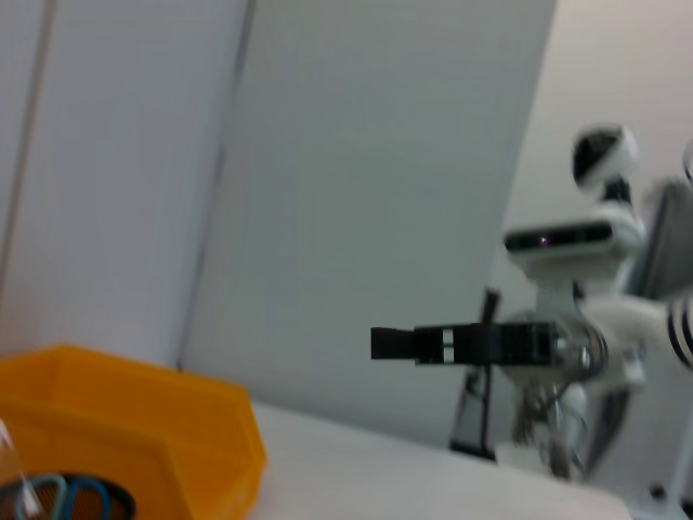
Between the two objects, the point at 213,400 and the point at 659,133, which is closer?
the point at 213,400

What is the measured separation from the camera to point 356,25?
854 mm

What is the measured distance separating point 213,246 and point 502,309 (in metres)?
1.872

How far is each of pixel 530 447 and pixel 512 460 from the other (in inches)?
7.44

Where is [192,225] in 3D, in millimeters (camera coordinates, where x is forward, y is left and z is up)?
(887, 197, 49)

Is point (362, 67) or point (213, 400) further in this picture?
point (362, 67)

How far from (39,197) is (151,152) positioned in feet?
0.596

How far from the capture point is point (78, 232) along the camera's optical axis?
0.638 metres

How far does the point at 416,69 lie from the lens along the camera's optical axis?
0.843 meters

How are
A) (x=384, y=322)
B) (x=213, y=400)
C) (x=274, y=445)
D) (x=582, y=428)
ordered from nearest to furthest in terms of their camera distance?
(x=213, y=400)
(x=274, y=445)
(x=384, y=322)
(x=582, y=428)

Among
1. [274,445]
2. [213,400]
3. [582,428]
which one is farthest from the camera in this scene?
[582,428]

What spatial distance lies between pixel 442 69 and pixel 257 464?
53.7 centimetres

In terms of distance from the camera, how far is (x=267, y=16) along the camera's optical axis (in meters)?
0.879

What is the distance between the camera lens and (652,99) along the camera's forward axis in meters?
2.447

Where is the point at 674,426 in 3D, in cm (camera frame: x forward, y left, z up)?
(184.4, -92.7, -45.4)

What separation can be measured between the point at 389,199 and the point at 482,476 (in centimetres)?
36.0

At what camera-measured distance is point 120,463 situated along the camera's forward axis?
454 mm

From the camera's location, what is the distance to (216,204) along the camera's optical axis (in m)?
0.927

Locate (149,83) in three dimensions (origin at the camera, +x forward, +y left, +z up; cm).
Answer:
(69.6, 19.8, 18.7)

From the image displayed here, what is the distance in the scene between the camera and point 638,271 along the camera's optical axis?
1.926 meters

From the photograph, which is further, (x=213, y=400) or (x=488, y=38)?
(x=488, y=38)

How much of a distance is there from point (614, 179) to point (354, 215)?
136.6 cm

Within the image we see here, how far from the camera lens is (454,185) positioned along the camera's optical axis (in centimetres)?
85.1
